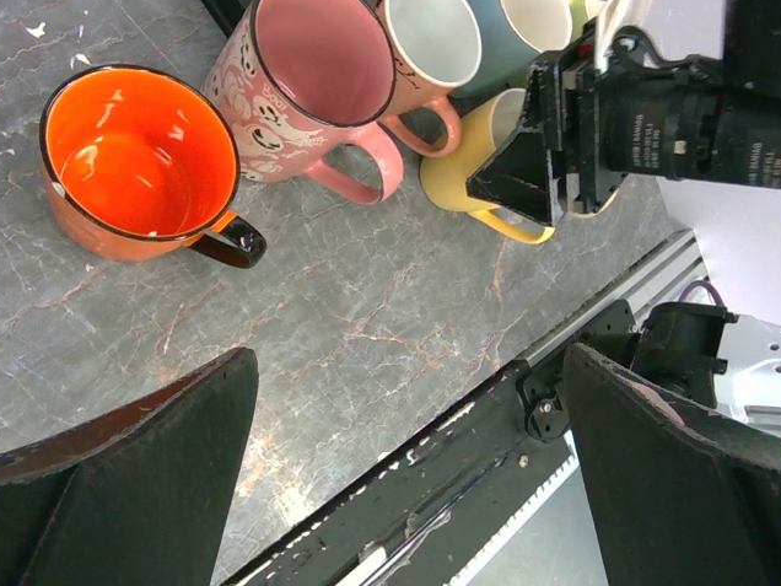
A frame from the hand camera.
How far does the hand need to go straight ahead to be even with the orange cup near 136,162?
18.0 cm.
How much do the fingers need to go left or right to get in line with the orange cup near 136,162?
16.2 cm left.
